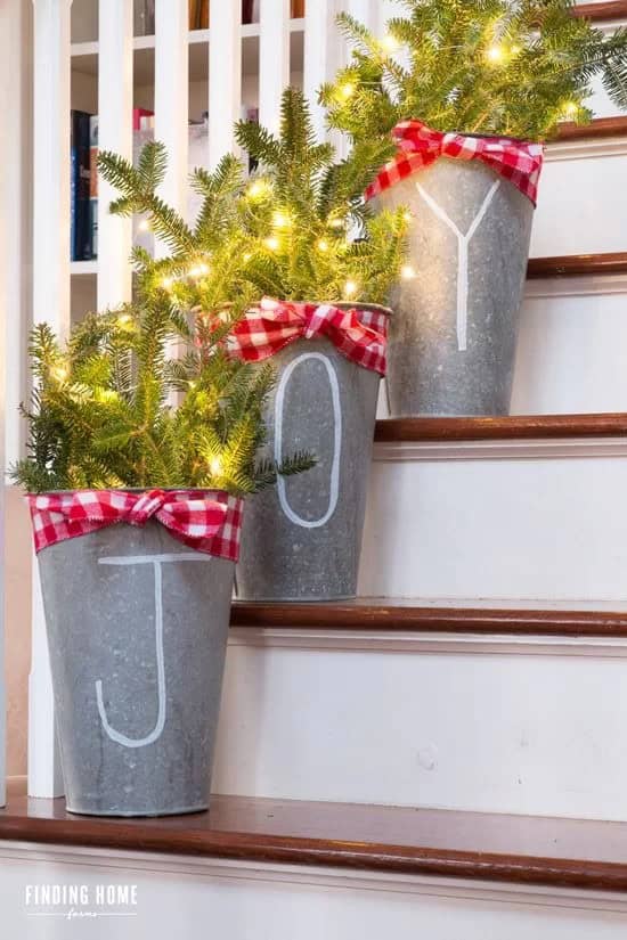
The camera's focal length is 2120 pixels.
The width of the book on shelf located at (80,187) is 0.03 m.
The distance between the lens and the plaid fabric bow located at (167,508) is 2.01 m.
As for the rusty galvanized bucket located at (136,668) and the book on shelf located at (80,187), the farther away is the book on shelf.
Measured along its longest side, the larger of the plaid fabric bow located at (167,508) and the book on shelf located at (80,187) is the book on shelf.
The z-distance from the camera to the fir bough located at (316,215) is 2.27 m.
